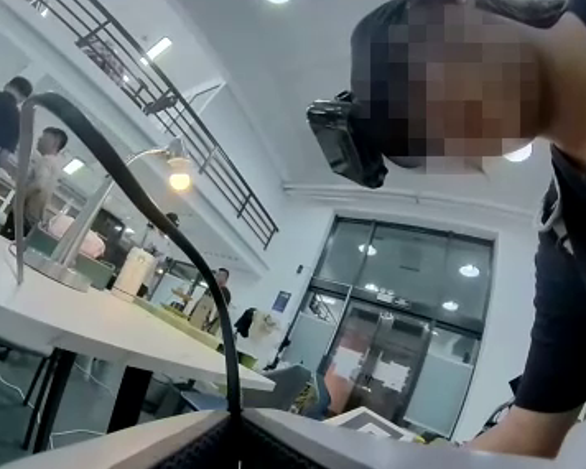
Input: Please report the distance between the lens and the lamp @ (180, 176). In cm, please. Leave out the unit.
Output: 59.4
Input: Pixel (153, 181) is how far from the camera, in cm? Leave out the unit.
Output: 333.4
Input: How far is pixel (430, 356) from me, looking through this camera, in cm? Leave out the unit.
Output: 385.2
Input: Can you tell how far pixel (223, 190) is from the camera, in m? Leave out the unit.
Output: 4.563
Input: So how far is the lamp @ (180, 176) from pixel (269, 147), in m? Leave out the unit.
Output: 5.208
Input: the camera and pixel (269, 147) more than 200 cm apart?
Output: yes
